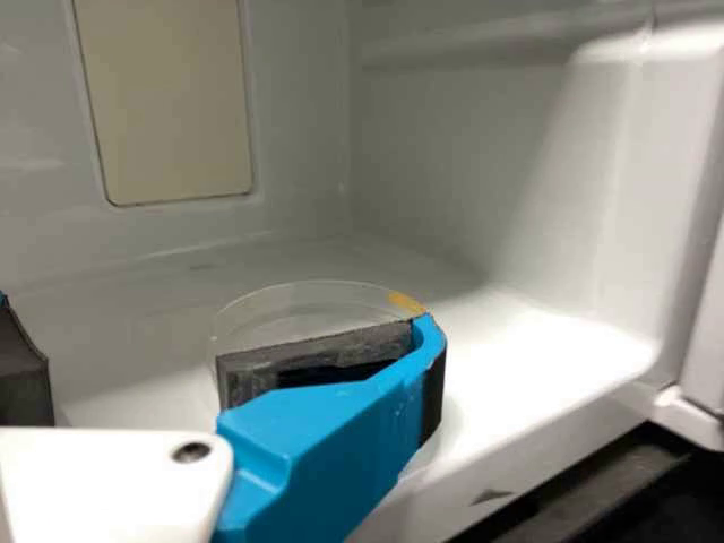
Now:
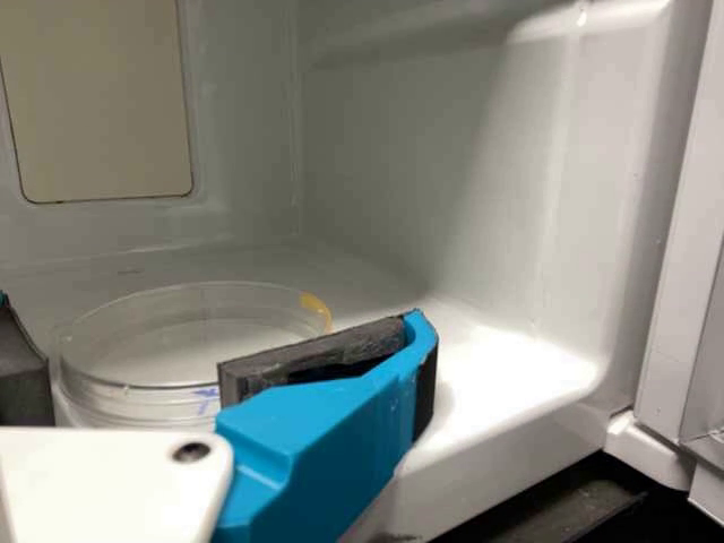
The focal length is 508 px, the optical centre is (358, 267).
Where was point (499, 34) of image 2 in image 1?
[562, 54]
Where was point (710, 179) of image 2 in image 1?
out of view
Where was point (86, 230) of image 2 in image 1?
[160, 227]
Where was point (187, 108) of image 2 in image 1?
[247, 111]
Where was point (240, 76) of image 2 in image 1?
[294, 79]
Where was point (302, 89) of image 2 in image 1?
[351, 90]
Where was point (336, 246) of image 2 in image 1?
[386, 237]
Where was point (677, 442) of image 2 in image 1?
[719, 412]
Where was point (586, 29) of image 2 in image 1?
[649, 57]
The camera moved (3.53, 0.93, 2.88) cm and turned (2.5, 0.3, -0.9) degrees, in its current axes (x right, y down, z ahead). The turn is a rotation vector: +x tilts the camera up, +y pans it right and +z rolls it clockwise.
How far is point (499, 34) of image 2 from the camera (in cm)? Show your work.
In image 1: (562, 54)
Lens distortion: small
Corrected for the turn = (562, 54) rotated by (-2.5, -0.3, 0.9) degrees = (559, 83)
Disparity in x = 559 - 499 = 60 px
Pixels from centre = 559 - 358 = 201 px
Depth = (focal length · move right - pixels from centre · move ahead) / disparity = (508 · 3.53 - 201 · 2.88) / 60 = (1793.24 - 578.88) / 60 = 1214.36 / 60 = 20.2 cm
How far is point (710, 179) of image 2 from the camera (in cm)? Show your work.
In image 1: out of view, so can't triangulate
Depth by eye ≈ 15.4 cm
